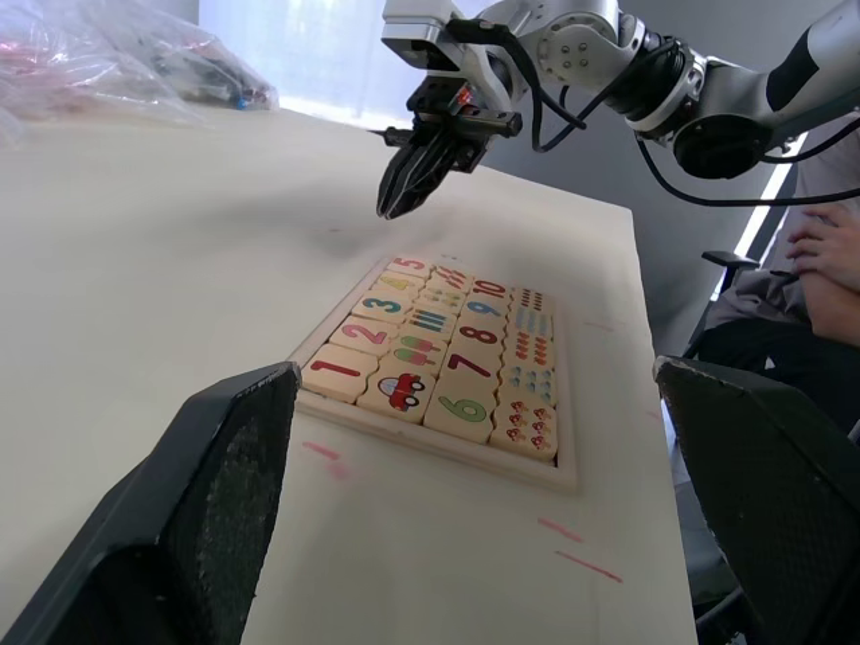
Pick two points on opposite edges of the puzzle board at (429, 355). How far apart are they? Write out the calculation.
Actual size ~ 13.1 cm
Endpoints: (322, 323), (569, 397)
Size in the image = sqrt((569 - 322)**2 + (397 - 323)**2) = 258 px
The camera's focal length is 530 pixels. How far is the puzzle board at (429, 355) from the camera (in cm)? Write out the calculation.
Distance = focal length * actual size / size in the image = 530 * 13.1 / 258 = 26.9 cm
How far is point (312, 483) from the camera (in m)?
0.179
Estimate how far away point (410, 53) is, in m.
0.350
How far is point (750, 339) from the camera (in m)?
0.981
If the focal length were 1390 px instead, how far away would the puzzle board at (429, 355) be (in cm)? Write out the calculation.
Distance = focal length * actual size / size in the image = 1390 * 13.1 / 258 = 70.6 cm
